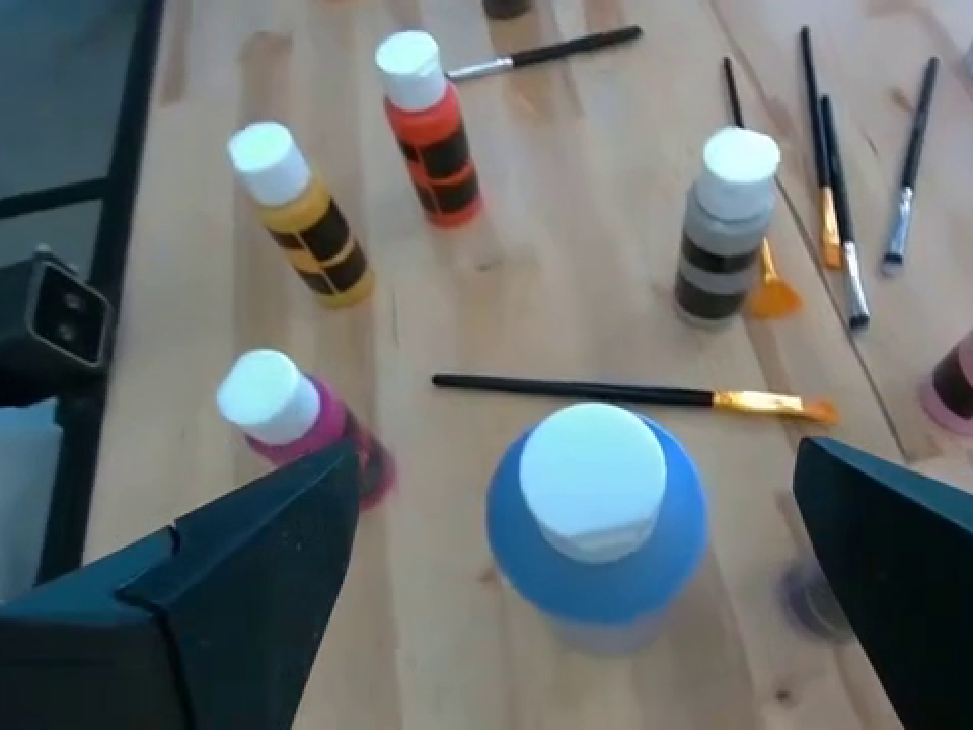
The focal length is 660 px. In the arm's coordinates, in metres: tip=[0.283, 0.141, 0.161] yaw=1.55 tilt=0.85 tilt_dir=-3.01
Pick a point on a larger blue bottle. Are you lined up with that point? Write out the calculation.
Larger blue bottle: pixel (594, 497)
Spot straight below the gripper: (601, 489)
Offset right in the image ≈ -0.001 m
Offset up in the image ≈ -0.001 m
Image right, in the arm's axes = (cos(yaw), sin(yaw)) = (cos(1.55), sin(1.55)) = (0.021, 1.000)
Image up, in the arm's axes = (-sin(yaw), cos(yaw)) = (-1.000, 0.021)
Move = offset right × image right + offset up × image up = -0.001 × (0.021, 1.000) + (-0.001) × (-1.000, 0.021) = (0.001, -0.001) m
New position = tip + move = (0.283, 0.141) + (0.001, -0.001) = (0.284, 0.140) m
Length of the move = √(0.001² + (-0.001)²) = 0.001 m
Lined up (within 0.02 m)? 0.001 < 0.02, so yes
